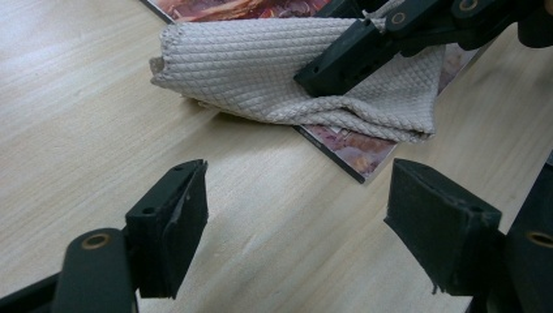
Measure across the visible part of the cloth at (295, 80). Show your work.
Actual size: about 4.6 cm
Opposite edges: (289, 124), (305, 18)
Apparent size = sqrt((305 - 289)^2 + (124 - 18)^2) = 107 px
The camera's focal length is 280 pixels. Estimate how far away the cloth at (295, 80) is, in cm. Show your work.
Distance from the camera = focal length * actual size / apparent size = 280 * 4.6 / 107 = 12.0 cm
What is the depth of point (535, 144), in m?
0.155
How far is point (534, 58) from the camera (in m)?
0.190
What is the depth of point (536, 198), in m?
0.141
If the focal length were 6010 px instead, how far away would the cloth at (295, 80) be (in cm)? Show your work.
Distance from the camera = focal length * actual size / apparent size = 6010 * 4.6 / 107 = 258.4 cm
